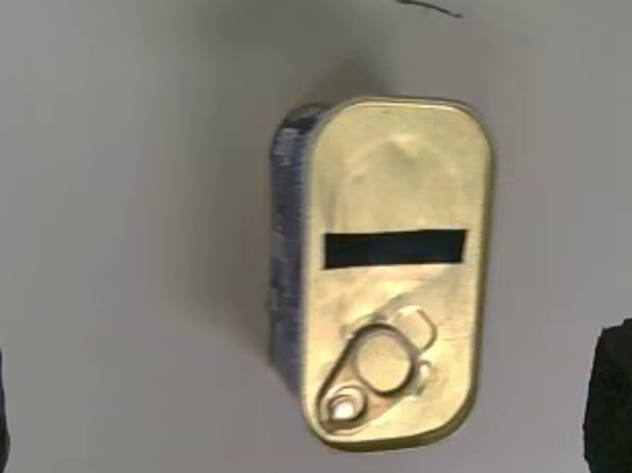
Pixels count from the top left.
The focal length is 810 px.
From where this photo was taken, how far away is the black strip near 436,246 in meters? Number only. 0.219
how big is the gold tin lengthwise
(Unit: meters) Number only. 0.096
